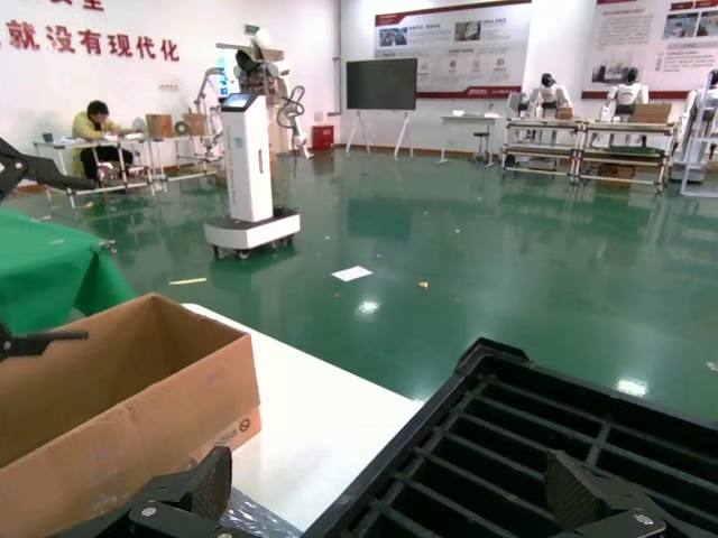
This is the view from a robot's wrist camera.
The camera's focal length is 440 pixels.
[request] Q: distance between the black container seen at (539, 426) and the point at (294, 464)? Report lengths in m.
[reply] They're about 0.32 m apart.
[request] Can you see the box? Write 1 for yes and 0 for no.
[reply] 1
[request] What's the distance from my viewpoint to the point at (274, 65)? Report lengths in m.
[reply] About 3.15 m.
